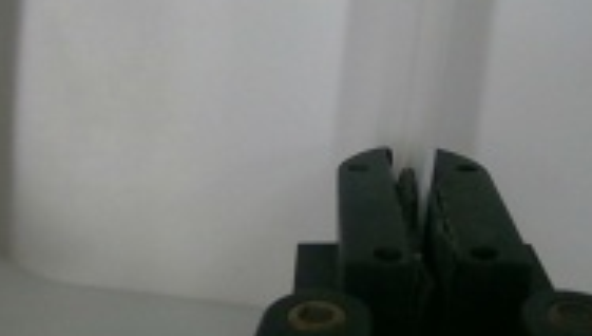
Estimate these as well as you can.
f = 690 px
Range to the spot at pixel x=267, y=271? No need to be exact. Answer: Its depth is about 21 cm.
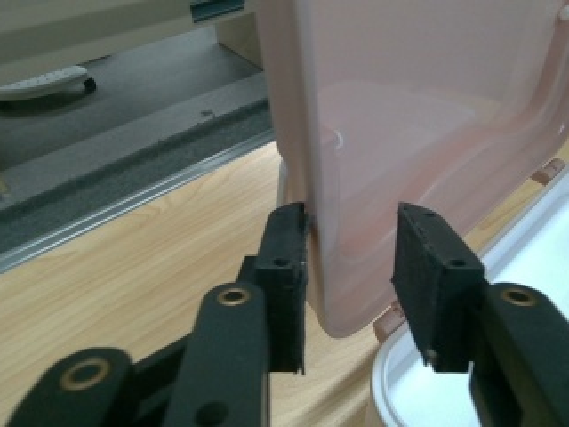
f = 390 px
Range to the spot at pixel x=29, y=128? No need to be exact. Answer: Its depth is about 156 cm.
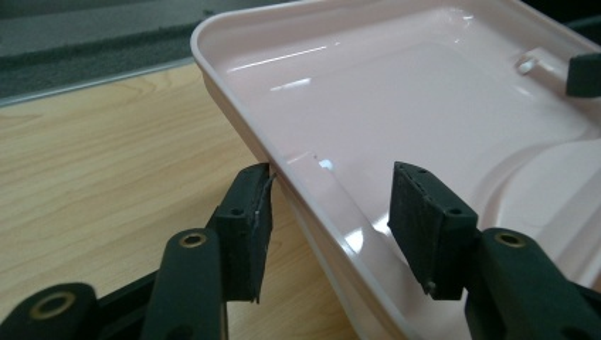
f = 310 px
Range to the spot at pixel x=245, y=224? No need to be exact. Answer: Its depth is about 7 cm.
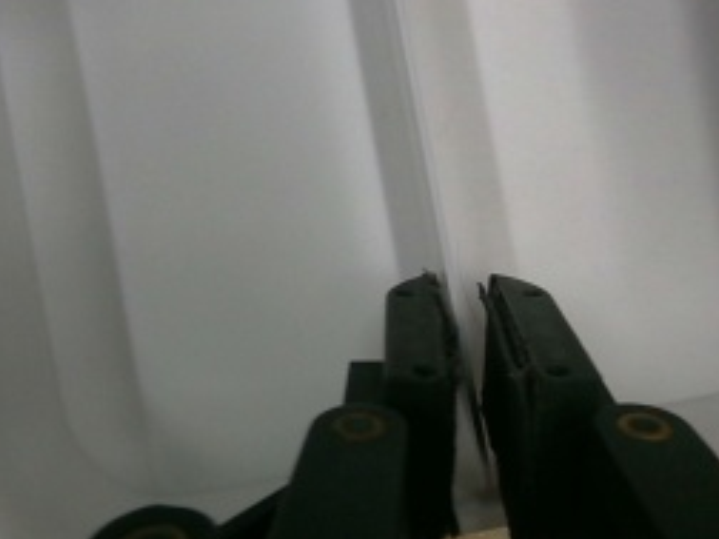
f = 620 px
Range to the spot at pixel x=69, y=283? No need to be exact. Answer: Its depth is about 11 cm.
